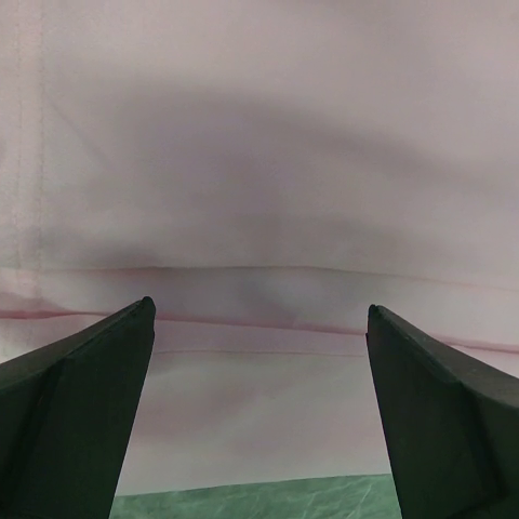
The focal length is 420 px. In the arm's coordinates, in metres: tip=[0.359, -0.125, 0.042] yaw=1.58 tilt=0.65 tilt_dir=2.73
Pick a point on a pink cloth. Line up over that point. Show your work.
Pink cloth: at (269, 167)
Where the gripper would land: (241, 284)
Error right in the picture ≈ 0.011 m
Error up in the picture ≈ 0.048 m
Picture right, in the arm's axes = (cos(yaw), sin(yaw)) = (cos(1.58), sin(1.58)) = (-0.009, 1.000)
Picture up, in the arm's axes = (-sin(yaw), cos(yaw)) = (-1.000, -0.009)
Move = error right × picture right + error up × picture up = 0.011 × (-0.009, 1.000) + 0.048 × (-1.000, -0.009) = (-0.048, 0.011) m
Target = tip + move = (0.359, -0.125) + (-0.048, 0.011) = (0.311, -0.114) m
Distance to move = √((-0.048)² + 0.011²) = 0.049 m
Lined up before moving (within 0.02 m)? 0.049 ≥ 0.02, so no
